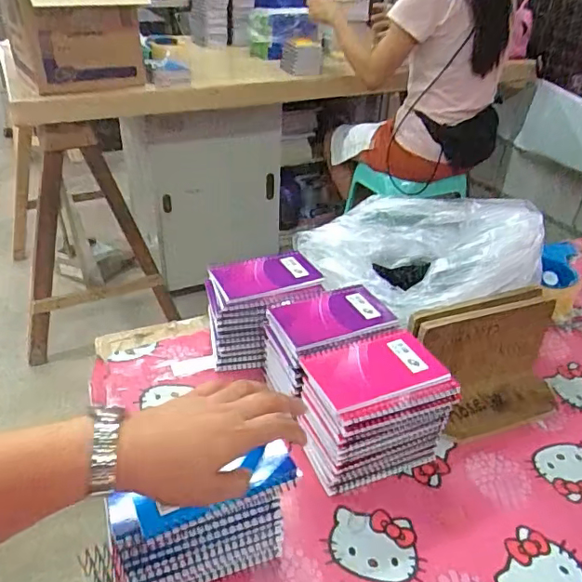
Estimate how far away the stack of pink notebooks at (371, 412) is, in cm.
56.5
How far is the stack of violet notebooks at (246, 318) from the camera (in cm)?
70.0
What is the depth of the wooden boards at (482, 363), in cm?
62.5
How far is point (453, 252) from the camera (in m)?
0.60
